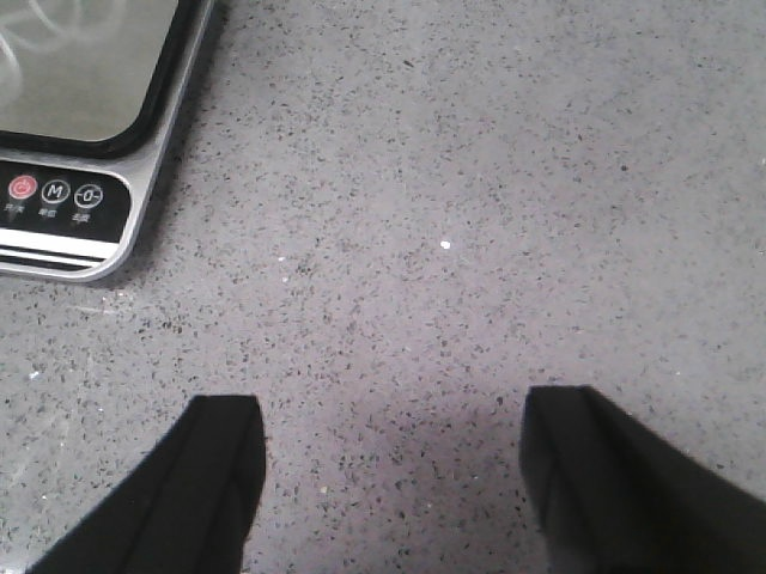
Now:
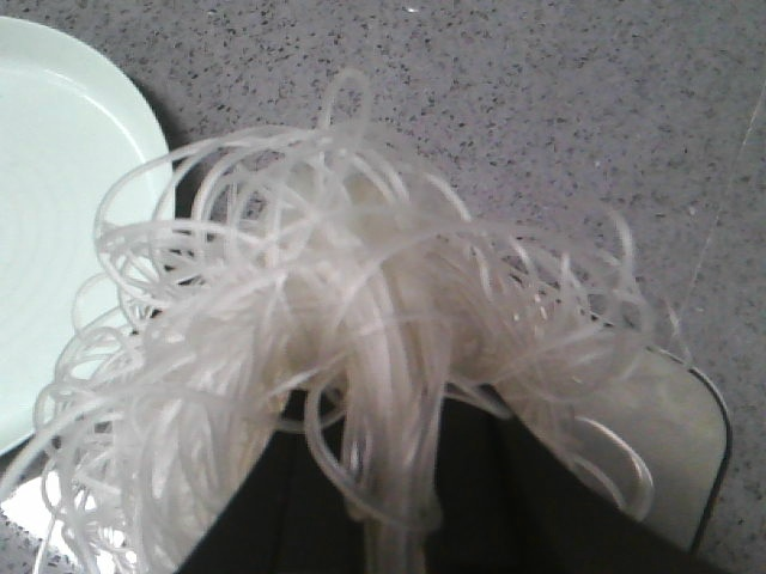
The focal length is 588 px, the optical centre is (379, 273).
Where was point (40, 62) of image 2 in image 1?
out of view
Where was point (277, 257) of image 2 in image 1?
out of view
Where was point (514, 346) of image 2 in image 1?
out of view
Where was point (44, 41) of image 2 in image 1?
out of view
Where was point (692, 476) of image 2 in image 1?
out of view
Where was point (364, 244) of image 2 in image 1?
out of view
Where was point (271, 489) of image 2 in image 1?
on the gripper
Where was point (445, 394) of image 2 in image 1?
out of view
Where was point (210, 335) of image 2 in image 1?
out of view
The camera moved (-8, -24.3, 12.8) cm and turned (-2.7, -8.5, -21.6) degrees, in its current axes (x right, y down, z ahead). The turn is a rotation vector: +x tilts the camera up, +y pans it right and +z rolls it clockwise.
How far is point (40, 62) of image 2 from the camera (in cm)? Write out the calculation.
In image 1: out of view, so can't triangulate
Depth ≈ 23.6 cm
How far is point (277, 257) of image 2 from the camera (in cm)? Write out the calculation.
In image 1: out of view, so can't triangulate
Depth ≈ 11.7 cm
